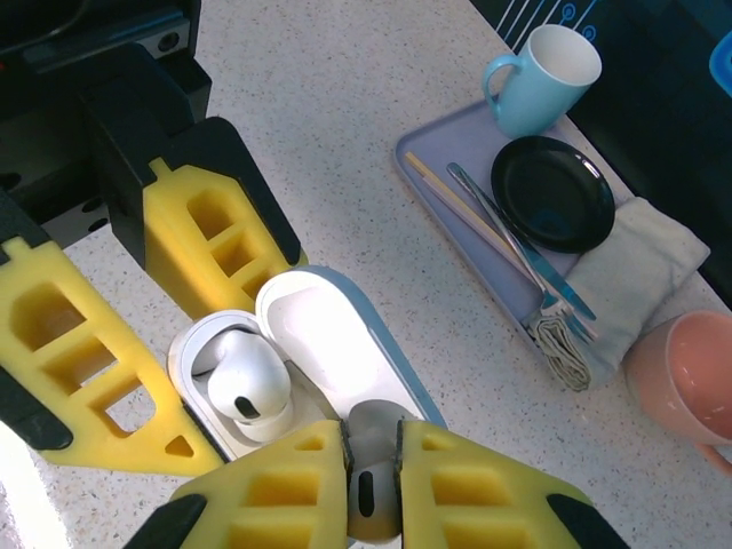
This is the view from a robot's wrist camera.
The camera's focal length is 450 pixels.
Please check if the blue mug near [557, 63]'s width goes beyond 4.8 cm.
Yes.
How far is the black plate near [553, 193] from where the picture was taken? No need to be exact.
50 cm.
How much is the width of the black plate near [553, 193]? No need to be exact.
15 cm.
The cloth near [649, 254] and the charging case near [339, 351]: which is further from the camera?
The cloth.
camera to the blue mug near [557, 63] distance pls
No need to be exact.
49 cm.
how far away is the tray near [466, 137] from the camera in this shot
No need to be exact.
52 cm.
